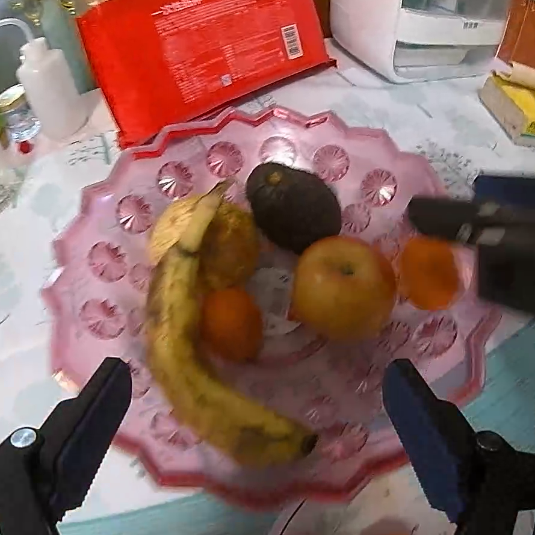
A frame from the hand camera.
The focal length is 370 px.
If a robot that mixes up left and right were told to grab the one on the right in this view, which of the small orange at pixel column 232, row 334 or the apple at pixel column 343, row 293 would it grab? The small orange.
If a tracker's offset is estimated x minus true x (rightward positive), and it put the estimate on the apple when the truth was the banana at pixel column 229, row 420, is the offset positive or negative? Positive.
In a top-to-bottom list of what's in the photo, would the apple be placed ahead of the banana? Yes.
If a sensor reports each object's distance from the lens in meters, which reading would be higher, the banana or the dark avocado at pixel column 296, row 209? The dark avocado.
